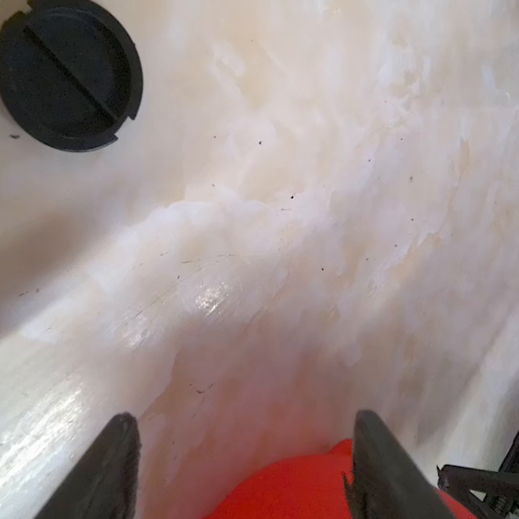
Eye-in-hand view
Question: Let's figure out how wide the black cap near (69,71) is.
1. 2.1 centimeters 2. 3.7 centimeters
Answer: 2. 3.7 centimeters

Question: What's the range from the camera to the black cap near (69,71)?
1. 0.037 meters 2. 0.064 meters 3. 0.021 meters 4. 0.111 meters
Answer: 4. 0.111 meters

